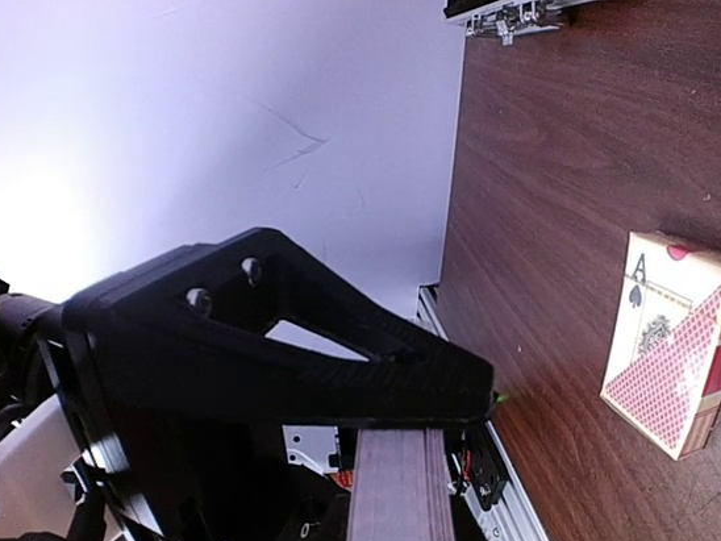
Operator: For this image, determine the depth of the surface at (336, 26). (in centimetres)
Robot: ~44.2cm.
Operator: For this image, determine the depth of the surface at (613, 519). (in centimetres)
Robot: ~21.4cm.
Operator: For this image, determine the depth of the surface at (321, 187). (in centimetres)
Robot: ~53.5cm.
